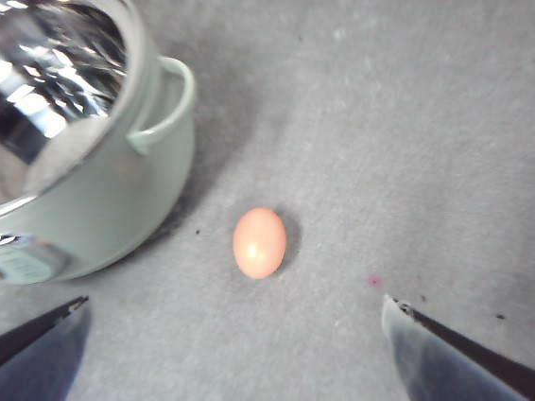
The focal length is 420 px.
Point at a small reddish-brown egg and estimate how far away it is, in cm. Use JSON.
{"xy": [260, 242], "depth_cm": 32.9}
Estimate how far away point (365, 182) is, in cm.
37.0
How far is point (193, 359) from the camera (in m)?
0.341
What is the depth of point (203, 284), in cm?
36.4
